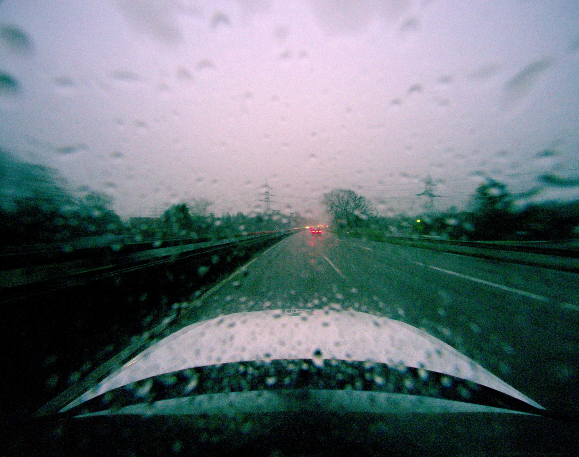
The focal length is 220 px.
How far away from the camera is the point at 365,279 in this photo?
641 centimetres

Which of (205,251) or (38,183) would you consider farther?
(38,183)

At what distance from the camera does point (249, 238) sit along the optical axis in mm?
16510

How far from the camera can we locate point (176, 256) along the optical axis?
7.01 m

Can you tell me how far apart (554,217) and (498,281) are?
164 ft

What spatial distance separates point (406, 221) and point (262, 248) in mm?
74011

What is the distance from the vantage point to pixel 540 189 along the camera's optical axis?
129 feet

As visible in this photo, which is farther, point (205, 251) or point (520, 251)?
point (520, 251)

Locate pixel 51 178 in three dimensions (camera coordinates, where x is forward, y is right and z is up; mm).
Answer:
(17298, -19299, 3876)

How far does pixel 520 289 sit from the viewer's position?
17.7ft

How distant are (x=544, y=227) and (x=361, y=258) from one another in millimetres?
49114

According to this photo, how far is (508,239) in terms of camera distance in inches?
1456

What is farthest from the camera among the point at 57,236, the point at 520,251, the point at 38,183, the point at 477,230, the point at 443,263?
the point at 477,230

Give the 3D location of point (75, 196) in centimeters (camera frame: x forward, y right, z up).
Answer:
(1931, -1944, 267)

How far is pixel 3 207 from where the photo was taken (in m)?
15.2

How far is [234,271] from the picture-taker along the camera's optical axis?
25.3 ft

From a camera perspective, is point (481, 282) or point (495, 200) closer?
point (481, 282)

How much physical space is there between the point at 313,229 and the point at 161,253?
124ft

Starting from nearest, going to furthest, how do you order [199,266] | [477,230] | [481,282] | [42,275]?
[42,275] < [481,282] < [199,266] < [477,230]

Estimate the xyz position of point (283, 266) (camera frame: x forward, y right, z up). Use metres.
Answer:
(8.58, -0.40, -1.55)

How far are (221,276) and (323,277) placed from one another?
3.18m

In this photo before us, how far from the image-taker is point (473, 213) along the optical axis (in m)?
53.3

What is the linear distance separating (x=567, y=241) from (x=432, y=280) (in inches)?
1758
